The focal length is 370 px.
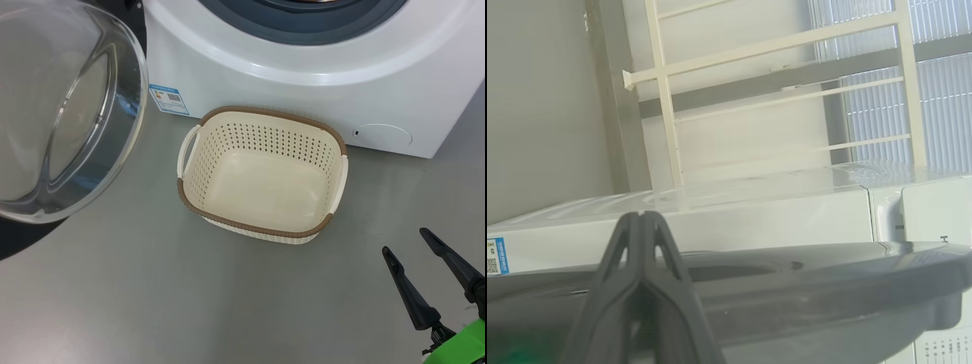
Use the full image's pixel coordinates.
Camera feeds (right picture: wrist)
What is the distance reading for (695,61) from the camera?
1.189m

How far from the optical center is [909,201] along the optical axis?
19.05 inches

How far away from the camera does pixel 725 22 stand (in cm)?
116.7

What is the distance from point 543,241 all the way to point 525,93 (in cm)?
45.3

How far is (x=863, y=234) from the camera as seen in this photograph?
19.13 inches

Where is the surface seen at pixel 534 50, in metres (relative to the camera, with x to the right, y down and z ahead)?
(-0.491, -0.333, 0.850)

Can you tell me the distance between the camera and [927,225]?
0.489 metres

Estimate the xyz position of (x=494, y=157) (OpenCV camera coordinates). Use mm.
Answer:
(-479, -47, 687)

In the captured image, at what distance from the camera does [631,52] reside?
1271mm

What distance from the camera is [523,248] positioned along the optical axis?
1.800 ft

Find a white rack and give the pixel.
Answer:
(771, 43)

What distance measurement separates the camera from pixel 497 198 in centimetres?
67.7
